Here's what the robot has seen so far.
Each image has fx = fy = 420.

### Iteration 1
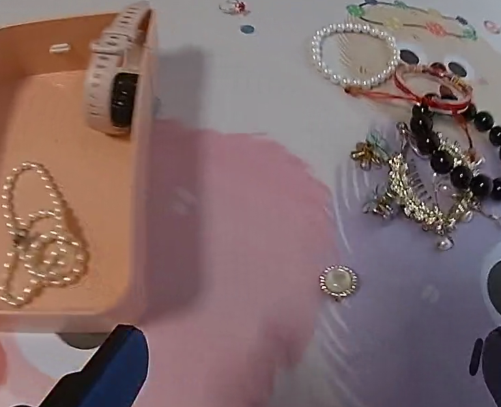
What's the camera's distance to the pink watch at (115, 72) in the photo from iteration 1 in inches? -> 8.0
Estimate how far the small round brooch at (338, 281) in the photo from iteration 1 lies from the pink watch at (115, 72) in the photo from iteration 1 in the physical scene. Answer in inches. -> 6.3

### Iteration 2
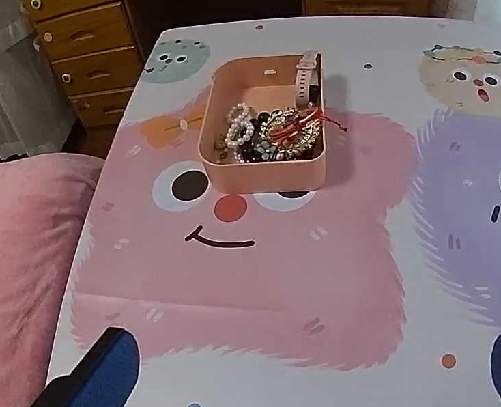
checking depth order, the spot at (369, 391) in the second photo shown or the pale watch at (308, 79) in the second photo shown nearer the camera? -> spot at (369, 391) in the second photo shown
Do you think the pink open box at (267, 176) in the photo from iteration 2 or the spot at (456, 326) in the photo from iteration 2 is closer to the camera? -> spot at (456, 326) in the photo from iteration 2
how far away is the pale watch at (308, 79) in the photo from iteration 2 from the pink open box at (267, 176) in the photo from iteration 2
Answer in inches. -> 5.1
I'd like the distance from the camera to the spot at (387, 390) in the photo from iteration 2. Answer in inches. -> 11.7
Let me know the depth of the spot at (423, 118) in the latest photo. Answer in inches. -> 18.3
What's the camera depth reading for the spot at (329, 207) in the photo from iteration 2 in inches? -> 16.1
